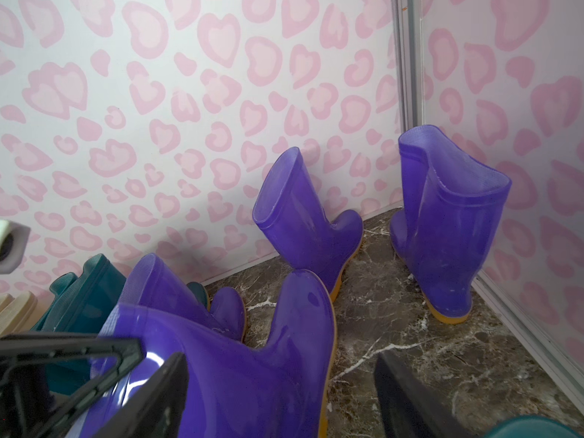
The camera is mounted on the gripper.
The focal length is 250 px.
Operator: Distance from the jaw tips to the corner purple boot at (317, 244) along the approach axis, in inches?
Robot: 12.8 inches
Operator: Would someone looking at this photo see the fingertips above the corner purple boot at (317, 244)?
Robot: no
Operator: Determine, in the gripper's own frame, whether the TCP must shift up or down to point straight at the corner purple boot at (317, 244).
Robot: down
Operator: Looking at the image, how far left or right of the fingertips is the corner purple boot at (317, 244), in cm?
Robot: right by 6.7 centimeters
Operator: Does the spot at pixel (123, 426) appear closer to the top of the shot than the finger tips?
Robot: no
